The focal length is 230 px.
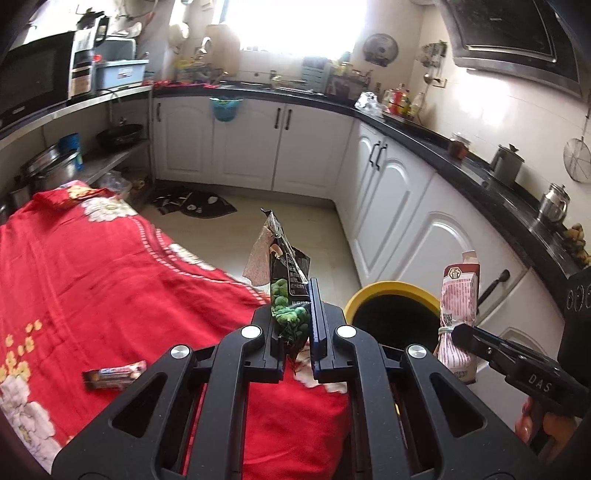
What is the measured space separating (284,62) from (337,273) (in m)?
1.595

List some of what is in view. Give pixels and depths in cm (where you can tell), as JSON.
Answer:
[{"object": "bin", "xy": [373, 290], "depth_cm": 39.8}, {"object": "dark mat", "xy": [192, 205], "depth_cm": 135.2}, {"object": "red floral cloth", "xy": [92, 266]}, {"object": "snack bar wrapper", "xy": [114, 373]}]

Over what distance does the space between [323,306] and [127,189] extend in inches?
51.40

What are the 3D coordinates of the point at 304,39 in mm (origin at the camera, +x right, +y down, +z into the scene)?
(76, -1558, 1314)

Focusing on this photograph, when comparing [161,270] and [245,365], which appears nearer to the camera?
[245,365]

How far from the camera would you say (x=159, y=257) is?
0.288 meters

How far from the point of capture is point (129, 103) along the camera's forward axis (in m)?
0.992

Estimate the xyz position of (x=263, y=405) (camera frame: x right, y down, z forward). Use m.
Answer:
(-0.030, 0.161, 0.169)

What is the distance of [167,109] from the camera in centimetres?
108.6

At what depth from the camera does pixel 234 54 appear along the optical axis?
1304 millimetres

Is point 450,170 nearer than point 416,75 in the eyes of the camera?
Yes

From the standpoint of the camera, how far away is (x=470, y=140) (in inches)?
35.67

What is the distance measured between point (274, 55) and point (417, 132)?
1320 millimetres

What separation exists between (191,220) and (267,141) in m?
0.660

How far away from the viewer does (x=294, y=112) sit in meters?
1.181

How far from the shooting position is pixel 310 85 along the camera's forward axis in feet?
4.853

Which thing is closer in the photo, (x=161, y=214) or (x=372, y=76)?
(x=161, y=214)

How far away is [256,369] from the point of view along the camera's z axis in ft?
0.200
